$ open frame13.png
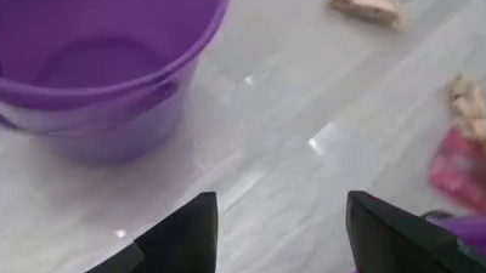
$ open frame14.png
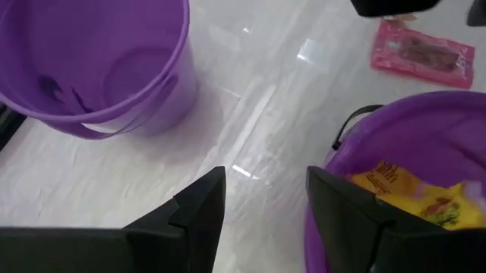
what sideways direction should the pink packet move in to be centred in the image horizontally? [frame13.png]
Left
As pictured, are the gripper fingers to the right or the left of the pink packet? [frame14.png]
Left
